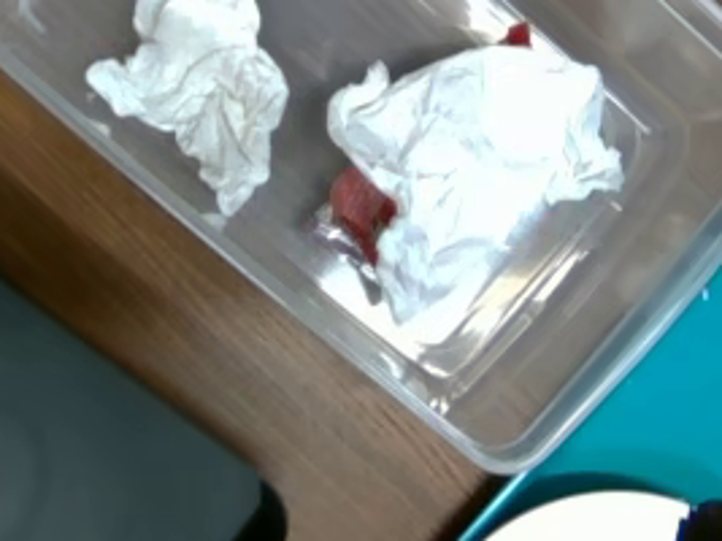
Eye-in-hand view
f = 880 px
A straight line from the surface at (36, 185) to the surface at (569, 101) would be twenty-four centimetres long.
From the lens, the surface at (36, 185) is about forty centimetres away.
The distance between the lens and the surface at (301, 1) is forty-one centimetres.
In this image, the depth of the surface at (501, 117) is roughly thirty-eight centimetres.
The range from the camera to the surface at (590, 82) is forty centimetres.
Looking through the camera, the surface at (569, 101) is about thirty-nine centimetres away.
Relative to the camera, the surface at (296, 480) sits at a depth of forty-three centimetres.
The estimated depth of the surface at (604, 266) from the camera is forty-four centimetres.
